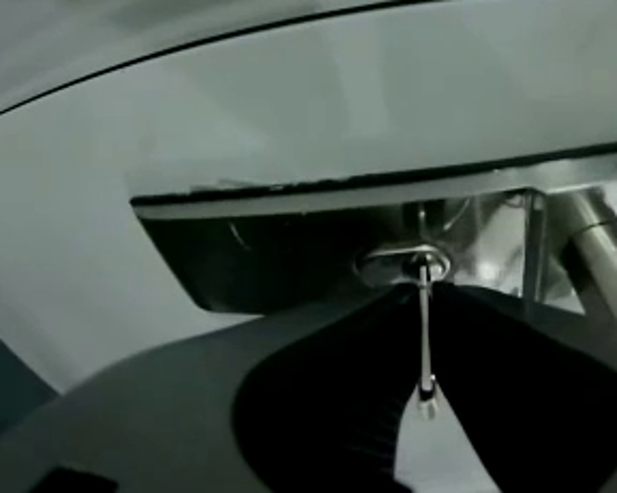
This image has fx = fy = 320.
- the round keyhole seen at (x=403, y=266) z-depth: 13.2 centimeters
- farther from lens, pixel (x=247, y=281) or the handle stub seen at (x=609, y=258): pixel (x=247, y=281)
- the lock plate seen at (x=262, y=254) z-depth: 13.6 centimeters
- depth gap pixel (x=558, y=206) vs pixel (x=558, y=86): 2.4 centimeters
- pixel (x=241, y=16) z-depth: 8.4 centimeters
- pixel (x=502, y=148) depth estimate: 8.8 centimeters
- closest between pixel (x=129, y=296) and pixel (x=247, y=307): pixel (x=247, y=307)
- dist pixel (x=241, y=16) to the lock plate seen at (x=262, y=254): 8.7 centimeters
